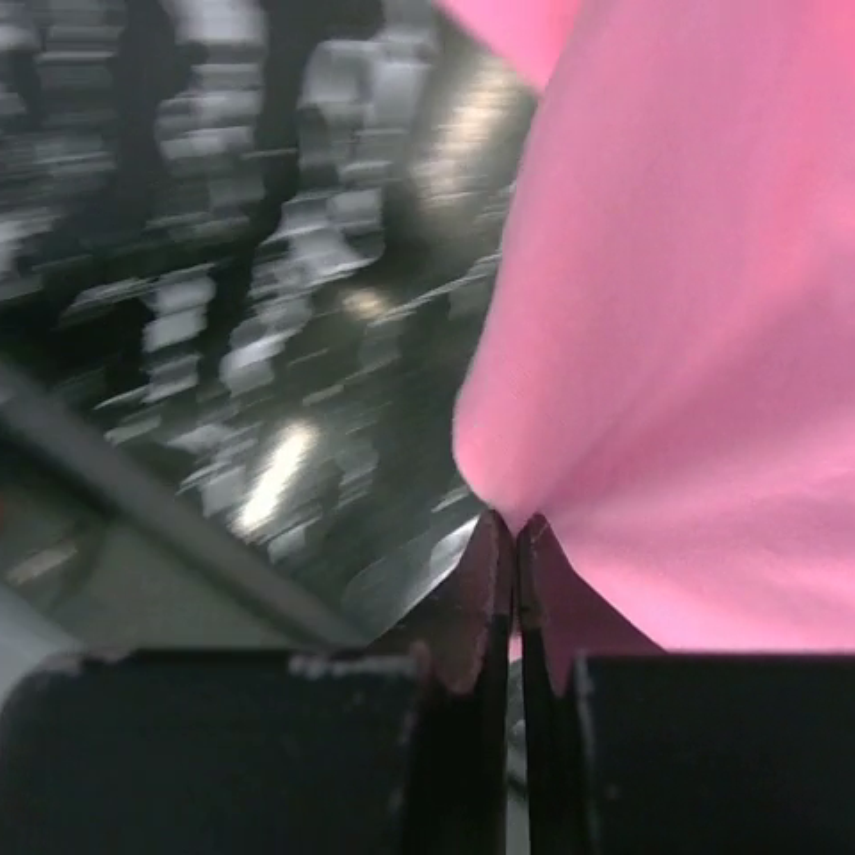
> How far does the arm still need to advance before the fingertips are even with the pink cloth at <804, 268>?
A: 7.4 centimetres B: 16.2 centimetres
A
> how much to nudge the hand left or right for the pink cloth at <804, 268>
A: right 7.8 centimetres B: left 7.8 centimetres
A
